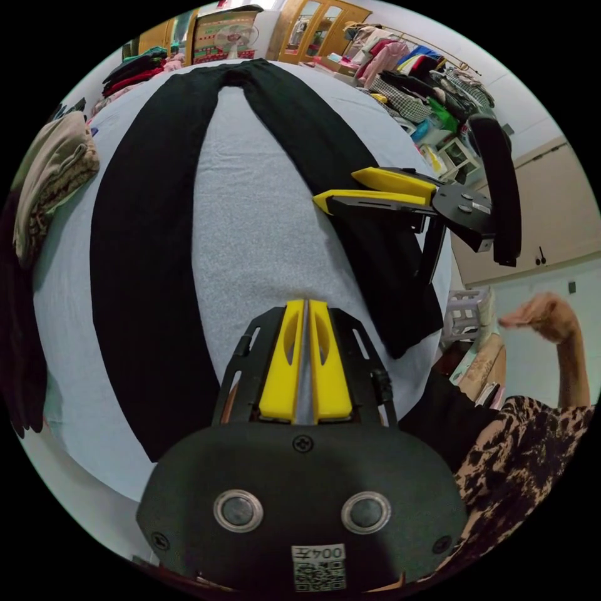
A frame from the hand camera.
<question>What's the z-distance of pixel (x=161, y=277) from the camera in mm?</question>
<answer>I'd estimate 98 mm.</answer>
<question>Nearer to camera: pixel (x=223, y=295), or pixel (x=367, y=389)?</question>
<answer>Pixel (x=367, y=389), I think.</answer>
<question>So how far away from us is pixel (x=154, y=376) in this picture in mm?</question>
<answer>93 mm from the camera.</answer>
<question>Pixel (x=218, y=282) vs pixel (x=409, y=392), which is nearer the lens?</question>
<answer>Pixel (x=218, y=282) is nearer the lens.</answer>
